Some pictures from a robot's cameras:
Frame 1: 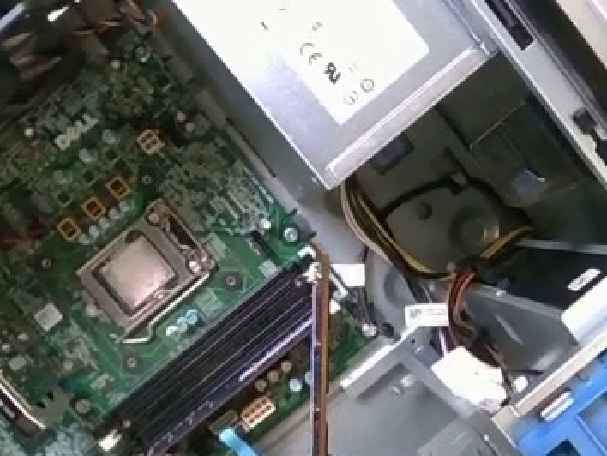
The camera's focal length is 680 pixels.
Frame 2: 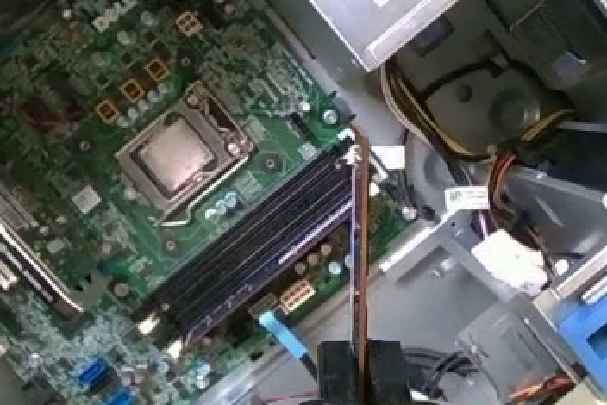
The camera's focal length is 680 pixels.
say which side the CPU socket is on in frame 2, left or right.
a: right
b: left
b
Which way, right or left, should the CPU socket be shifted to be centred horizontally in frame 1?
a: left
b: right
b
